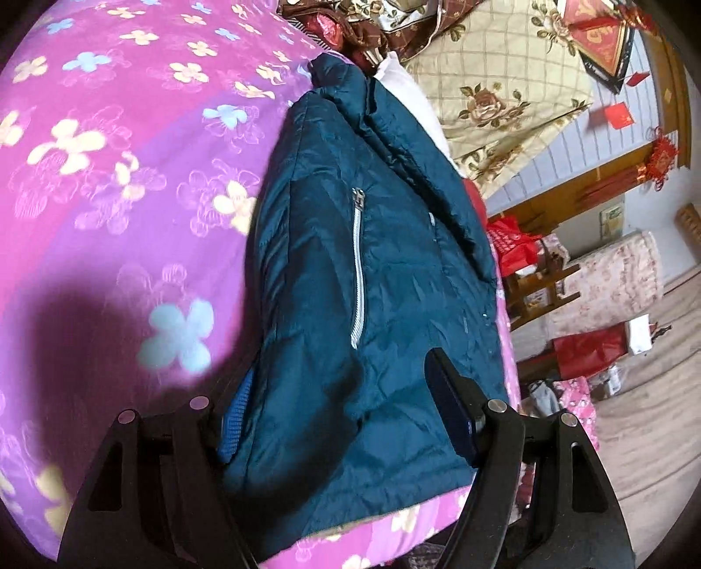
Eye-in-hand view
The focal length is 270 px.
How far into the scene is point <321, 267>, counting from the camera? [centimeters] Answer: 14.2 centimeters from the camera.
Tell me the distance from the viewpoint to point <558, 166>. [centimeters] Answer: 110.9 centimeters, roughly.
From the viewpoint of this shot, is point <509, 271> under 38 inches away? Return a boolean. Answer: False
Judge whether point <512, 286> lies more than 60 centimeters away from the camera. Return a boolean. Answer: True
